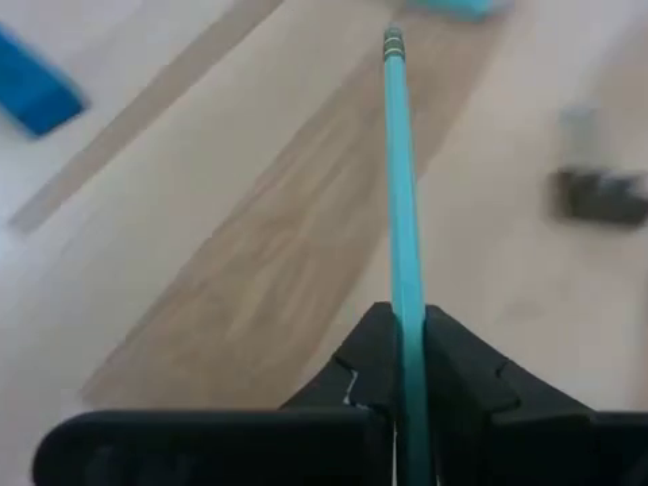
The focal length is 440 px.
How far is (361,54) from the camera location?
179mm

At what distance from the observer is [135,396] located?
0.385ft

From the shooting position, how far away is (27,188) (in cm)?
14.2

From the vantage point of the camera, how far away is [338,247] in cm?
14.0

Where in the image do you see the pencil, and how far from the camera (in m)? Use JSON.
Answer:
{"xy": [398, 161], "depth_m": 0.126}

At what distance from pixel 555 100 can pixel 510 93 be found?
2.0 cm

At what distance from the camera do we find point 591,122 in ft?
0.567

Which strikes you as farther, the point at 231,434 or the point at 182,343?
the point at 182,343

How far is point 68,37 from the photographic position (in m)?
0.171

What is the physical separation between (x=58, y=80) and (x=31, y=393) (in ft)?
0.328

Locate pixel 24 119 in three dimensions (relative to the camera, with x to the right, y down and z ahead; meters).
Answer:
(-0.095, -0.040, 0.150)

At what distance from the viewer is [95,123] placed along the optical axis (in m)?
0.155

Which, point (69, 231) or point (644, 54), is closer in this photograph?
point (69, 231)

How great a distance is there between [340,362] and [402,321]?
0.086 feet

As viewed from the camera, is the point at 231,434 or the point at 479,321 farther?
the point at 479,321

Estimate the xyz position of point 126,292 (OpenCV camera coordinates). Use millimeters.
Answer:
(-55, 14, 129)

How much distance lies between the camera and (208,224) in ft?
0.461

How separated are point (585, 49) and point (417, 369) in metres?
0.187
